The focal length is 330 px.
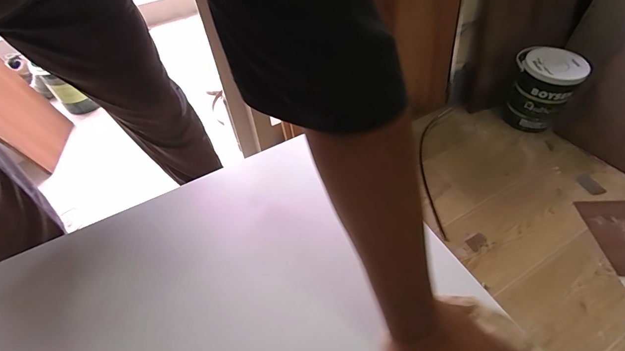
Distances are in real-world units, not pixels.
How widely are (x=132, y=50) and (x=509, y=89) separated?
1090mm

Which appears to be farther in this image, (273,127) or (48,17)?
(273,127)

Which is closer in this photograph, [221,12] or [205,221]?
[221,12]

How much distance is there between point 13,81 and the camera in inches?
42.66

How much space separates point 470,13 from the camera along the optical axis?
1007 mm

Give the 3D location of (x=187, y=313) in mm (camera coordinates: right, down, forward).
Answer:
(-158, 175, 420)

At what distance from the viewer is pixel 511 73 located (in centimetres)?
105.6

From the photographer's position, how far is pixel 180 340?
0.399 metres

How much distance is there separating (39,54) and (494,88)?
1198mm

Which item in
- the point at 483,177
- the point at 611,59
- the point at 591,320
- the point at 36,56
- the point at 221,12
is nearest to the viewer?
the point at 221,12

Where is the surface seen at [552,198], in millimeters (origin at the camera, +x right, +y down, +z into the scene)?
(673, 66, 919)

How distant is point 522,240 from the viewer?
855mm

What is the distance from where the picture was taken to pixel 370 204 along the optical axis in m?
0.292

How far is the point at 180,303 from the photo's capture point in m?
0.424

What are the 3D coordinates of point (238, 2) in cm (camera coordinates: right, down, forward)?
(-5.4, -12.7, 24.0)

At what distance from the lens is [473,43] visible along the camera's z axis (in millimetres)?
1098

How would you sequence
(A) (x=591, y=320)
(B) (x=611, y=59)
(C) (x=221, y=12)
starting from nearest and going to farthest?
(C) (x=221, y=12) < (A) (x=591, y=320) < (B) (x=611, y=59)

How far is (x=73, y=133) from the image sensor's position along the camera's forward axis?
1.314 m

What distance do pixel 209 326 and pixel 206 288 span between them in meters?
0.048

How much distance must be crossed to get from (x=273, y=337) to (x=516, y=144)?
1001 millimetres

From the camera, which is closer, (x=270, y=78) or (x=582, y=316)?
(x=270, y=78)

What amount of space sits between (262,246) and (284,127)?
525 mm

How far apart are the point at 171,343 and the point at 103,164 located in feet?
4.006
